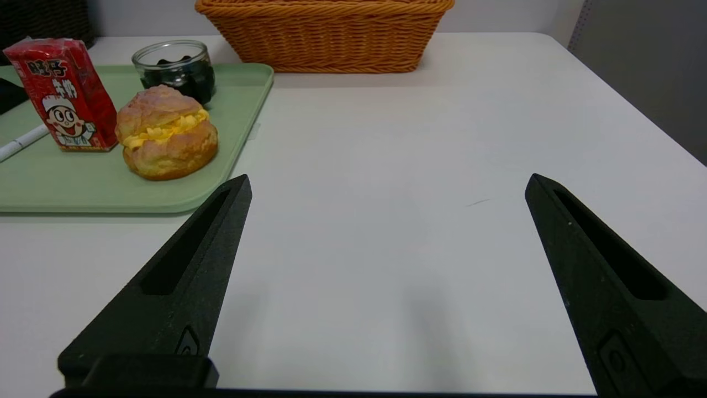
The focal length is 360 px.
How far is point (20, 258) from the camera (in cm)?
23.3
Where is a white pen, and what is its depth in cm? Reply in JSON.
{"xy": [20, 142], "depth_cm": 32.4}
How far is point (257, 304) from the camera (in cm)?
20.7
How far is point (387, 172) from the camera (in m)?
0.30
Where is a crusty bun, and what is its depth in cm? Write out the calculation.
Pixel: (165, 130)
Edges: (146, 90), (184, 176)
Apparent size = √((184 − 146)² + (176 − 90)²) = 94 px
Actual size ≈ 7.4 cm
Depth = focal length × actual size ÷ apparent size = 360 × 7.4 ÷ 94 = 28.3 cm
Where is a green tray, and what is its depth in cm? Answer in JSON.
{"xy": [55, 181], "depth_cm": 28.7}
